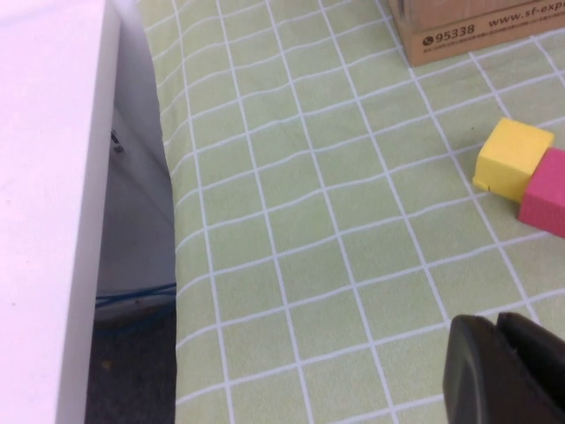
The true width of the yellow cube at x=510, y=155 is 3.4 cm.
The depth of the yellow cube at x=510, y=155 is 33.7 cm.
